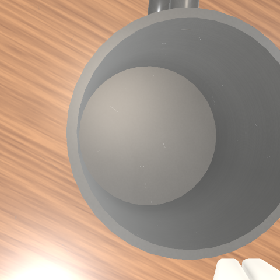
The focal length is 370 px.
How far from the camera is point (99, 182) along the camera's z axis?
18.0cm

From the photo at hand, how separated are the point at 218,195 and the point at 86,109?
0.245ft

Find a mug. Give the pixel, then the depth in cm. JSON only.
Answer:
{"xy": [188, 132], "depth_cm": 18.7}

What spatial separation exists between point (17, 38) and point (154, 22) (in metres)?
0.096

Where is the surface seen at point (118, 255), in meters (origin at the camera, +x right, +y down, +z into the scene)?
(-0.011, 0.059, 0.186)

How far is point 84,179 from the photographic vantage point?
0.347 ft

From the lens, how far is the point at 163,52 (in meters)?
0.154

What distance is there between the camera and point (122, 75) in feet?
0.597

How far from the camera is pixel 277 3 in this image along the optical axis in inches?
7.84

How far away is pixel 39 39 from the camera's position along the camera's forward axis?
0.180m

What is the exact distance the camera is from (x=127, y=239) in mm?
108

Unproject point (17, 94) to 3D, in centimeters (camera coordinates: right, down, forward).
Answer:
(-6.0, -2.2, 17.8)

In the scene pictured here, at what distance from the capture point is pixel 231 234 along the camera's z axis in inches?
4.64
